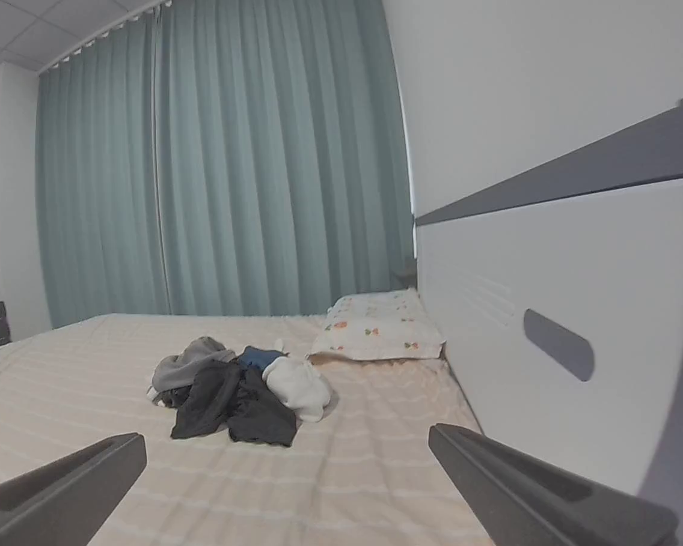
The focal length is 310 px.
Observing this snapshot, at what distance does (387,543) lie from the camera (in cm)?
32.8

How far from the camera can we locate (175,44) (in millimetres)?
1805

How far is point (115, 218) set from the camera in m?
2.030

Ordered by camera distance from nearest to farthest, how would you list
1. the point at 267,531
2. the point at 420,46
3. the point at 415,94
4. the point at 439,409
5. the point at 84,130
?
1. the point at 267,531
2. the point at 439,409
3. the point at 420,46
4. the point at 415,94
5. the point at 84,130

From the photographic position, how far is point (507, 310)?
18.18 inches

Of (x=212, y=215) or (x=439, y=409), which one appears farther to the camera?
(x=212, y=215)

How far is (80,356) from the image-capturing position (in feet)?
3.172

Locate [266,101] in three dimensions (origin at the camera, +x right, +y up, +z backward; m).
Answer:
(-0.449, 1.110, -1.812)

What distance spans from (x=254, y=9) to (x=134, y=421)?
2.496 m

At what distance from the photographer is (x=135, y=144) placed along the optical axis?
193.2 centimetres

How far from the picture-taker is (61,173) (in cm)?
204.5

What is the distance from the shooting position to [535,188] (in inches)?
14.29

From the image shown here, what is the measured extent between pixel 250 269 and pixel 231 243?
0.709ft

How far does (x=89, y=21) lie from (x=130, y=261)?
219.7 centimetres

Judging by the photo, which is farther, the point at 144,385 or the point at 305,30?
the point at 305,30

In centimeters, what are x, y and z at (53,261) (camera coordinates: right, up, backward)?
(-270.5, 12.5, -216.5)

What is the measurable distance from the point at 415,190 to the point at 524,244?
4.059 feet

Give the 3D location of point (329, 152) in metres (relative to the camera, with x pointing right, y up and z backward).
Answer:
(-0.056, 0.726, -1.829)

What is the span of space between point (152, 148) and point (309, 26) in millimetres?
1399

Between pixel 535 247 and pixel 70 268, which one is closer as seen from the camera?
pixel 535 247

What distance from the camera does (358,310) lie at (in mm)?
1234

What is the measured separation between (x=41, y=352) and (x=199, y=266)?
116.4 cm

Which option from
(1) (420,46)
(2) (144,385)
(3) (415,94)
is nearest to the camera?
(2) (144,385)
